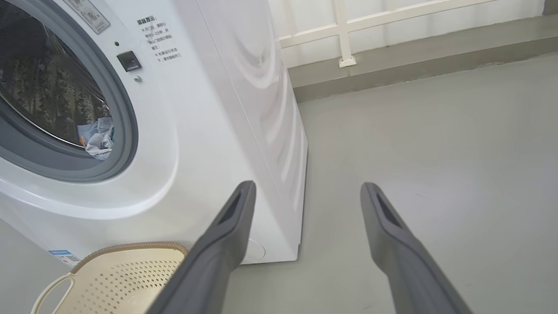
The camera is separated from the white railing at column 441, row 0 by 835 mm.
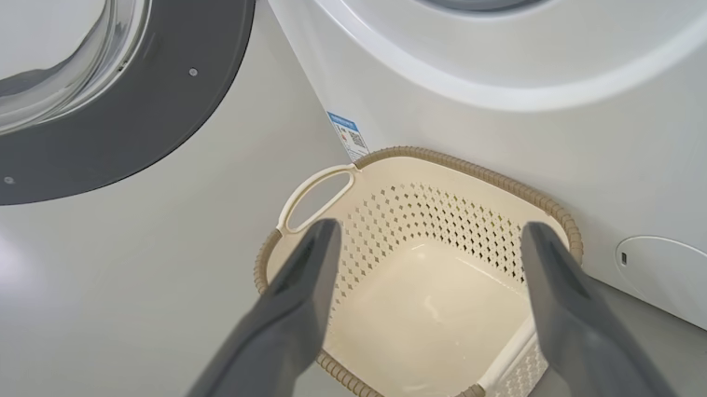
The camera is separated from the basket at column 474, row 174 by 419 mm.
